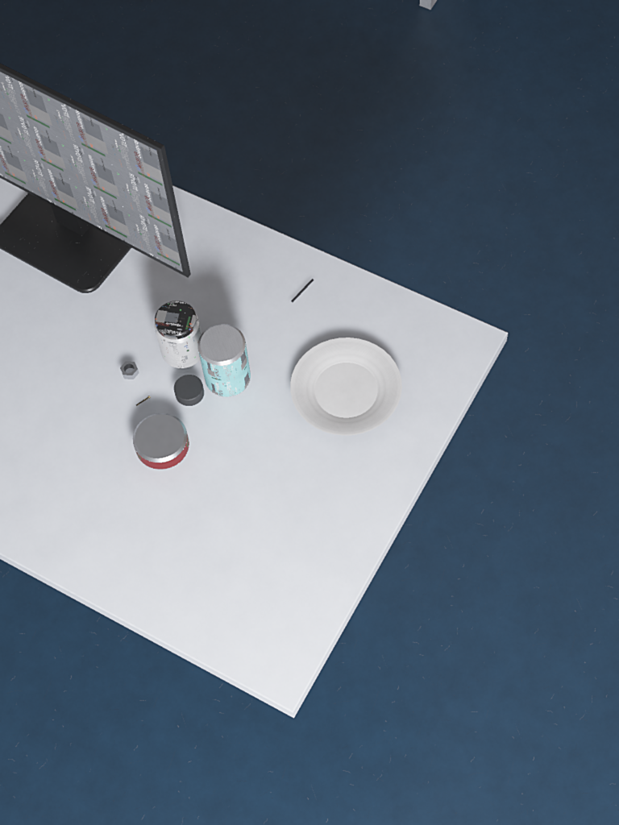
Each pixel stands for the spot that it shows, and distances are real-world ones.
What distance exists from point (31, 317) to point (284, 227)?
1306mm

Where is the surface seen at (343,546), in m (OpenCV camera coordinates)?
(0.052, 0.202, 2.064)

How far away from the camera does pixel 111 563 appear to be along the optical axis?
2065 millimetres

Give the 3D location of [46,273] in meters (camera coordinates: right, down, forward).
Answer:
(-0.443, -0.234, 2.308)

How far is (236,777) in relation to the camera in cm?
283.9

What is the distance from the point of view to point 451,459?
3.159 m

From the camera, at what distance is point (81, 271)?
7.548ft

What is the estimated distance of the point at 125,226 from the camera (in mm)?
2183

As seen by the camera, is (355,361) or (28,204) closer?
(355,361)

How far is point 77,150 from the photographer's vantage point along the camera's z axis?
2063 mm

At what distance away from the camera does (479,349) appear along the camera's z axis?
2214 millimetres

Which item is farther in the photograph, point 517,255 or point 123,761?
point 517,255

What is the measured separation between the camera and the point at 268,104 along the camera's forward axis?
3668mm

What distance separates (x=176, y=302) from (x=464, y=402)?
0.480 meters

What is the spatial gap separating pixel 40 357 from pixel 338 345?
0.486 m

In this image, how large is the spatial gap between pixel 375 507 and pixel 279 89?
1.901 m

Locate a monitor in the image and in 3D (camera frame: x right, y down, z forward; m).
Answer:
(82, 188), at (-0.357, -0.353, 2.159)

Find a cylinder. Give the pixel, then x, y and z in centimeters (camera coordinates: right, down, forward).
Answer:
(189, 390), at (-19.1, -3.5, 217.4)

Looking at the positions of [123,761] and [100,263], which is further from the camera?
[123,761]
